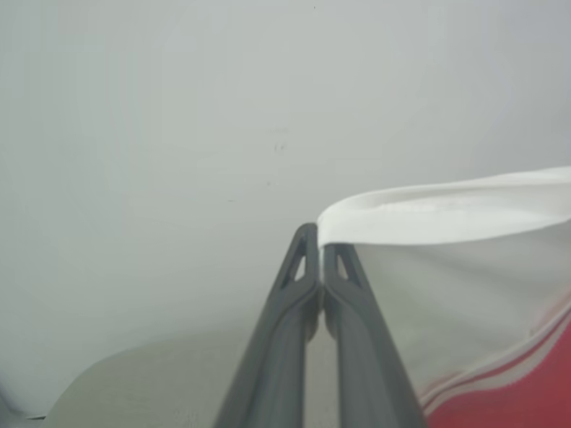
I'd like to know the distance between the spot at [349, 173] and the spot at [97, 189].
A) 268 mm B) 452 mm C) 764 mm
B
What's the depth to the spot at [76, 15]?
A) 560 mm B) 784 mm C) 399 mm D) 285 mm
A
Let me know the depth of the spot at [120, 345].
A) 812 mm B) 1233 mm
A
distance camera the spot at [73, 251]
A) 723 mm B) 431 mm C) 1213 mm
A
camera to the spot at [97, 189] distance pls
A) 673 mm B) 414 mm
A
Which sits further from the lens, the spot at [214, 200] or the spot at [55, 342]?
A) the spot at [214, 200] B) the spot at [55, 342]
B
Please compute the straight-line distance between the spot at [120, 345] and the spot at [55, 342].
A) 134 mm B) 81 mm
A
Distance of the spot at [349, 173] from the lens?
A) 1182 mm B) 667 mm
B
